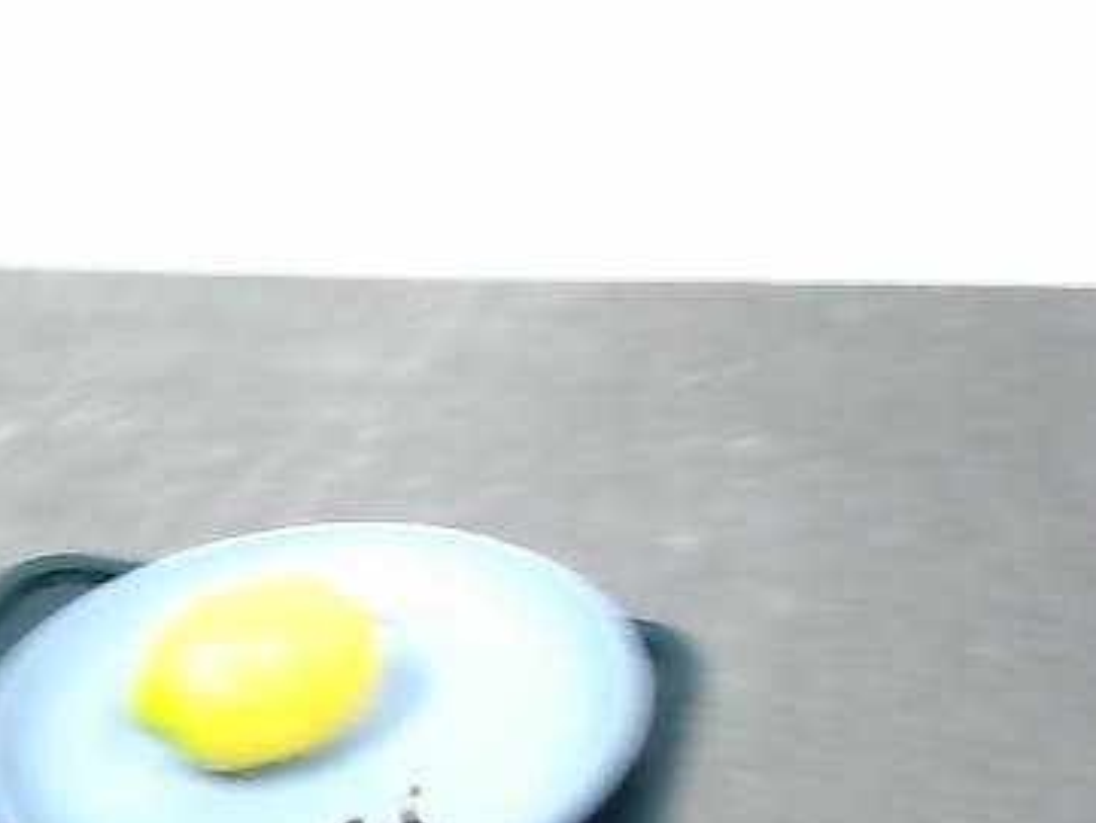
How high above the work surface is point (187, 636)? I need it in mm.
60 millimetres
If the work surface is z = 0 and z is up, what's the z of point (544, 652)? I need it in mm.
16 millimetres
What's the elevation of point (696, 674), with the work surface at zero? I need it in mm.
0 millimetres
